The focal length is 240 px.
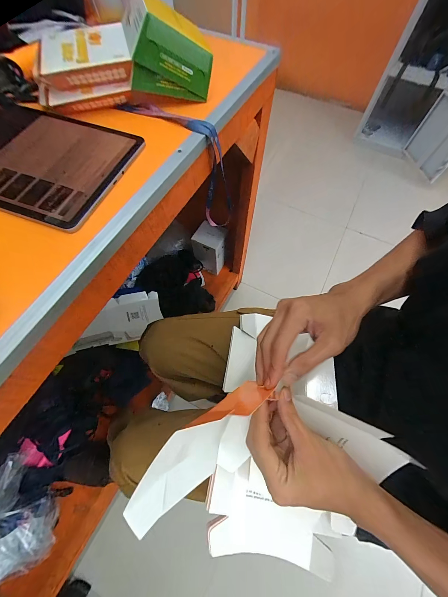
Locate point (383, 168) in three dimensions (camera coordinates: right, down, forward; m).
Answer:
(0.994, -0.807, 1.501)

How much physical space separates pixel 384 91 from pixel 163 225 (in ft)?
5.57

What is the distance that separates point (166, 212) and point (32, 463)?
794 millimetres

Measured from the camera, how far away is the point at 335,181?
5.209 ft

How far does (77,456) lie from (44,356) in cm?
69.2

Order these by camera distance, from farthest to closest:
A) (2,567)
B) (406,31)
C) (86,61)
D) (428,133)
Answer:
(428,133), (406,31), (2,567), (86,61)

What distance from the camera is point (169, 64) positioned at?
1.045ft

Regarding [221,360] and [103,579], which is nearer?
[221,360]

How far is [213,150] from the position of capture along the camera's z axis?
1.189 feet

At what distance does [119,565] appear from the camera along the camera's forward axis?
814mm

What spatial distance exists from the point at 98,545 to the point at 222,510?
87.2cm

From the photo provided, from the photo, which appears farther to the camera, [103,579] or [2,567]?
[103,579]

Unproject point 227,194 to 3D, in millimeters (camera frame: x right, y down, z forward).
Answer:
(11, -313, 723)

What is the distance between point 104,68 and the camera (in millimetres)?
312

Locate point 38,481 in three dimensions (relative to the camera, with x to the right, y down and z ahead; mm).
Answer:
(-511, 504, 664)

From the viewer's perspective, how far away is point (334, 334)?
10.17 inches

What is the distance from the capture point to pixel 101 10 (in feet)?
1.62

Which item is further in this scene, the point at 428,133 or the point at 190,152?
the point at 428,133

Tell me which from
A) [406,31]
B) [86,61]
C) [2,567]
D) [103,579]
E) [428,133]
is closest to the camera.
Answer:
[86,61]

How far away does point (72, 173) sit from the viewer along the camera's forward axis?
11.40 inches

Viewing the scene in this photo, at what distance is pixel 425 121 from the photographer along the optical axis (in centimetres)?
130.8

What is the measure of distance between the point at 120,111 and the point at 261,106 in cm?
26.2

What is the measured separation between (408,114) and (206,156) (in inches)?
64.72
